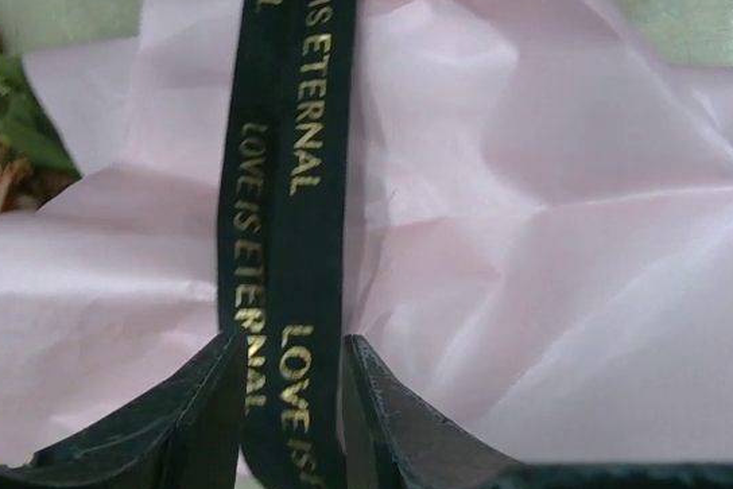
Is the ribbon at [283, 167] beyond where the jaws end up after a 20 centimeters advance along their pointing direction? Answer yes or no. No
